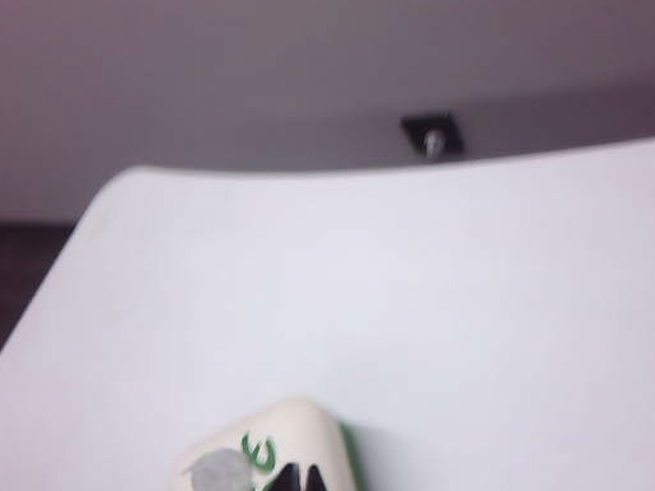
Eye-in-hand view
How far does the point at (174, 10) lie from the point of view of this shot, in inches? ~35.7in
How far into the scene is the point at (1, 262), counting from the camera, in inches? ~82.4in
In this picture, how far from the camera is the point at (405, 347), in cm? ~37.5cm
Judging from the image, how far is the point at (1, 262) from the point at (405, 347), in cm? ~208.9cm
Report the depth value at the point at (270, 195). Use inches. ~21.2in
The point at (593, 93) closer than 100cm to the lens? yes
